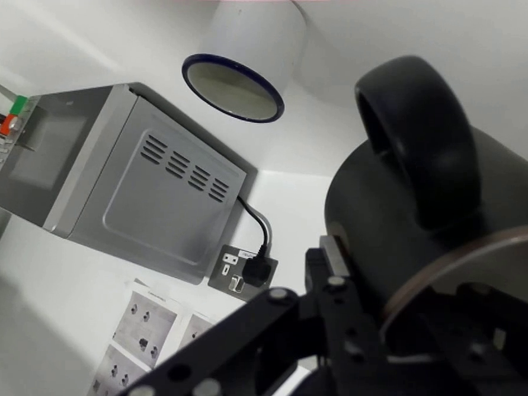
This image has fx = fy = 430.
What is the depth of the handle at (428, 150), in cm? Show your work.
Real size: about 5.1 cm
Opposite edges: (385, 63), (462, 217)
Size in pixels = sqrt((462 - 385)^2 + (217 - 63)^2) = 172 px
Distance from the camera = focal length * real size / size in pixels = 430 * 5.1 / 172 = 12.8 cm
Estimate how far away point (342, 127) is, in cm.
50.2
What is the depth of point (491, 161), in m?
0.143
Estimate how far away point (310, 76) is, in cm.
43.2
